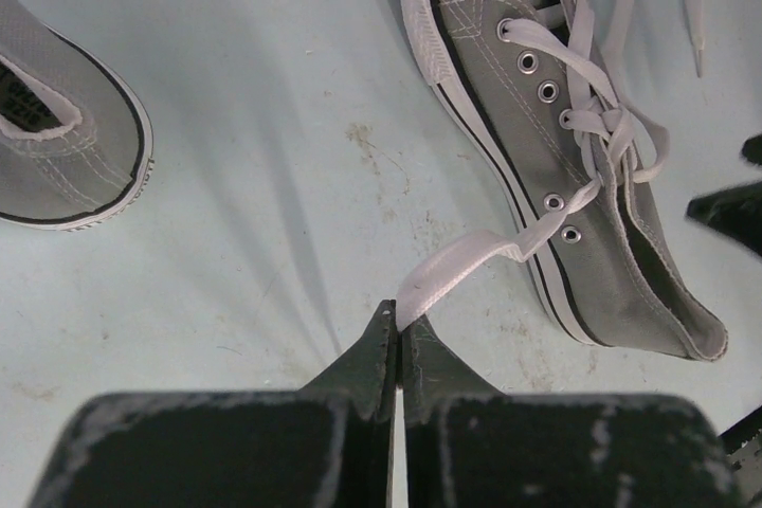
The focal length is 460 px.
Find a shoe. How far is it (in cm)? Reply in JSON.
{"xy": [54, 132], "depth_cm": 11.4}
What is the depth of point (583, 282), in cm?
22.3
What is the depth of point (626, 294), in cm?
21.5
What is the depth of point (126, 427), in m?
0.03
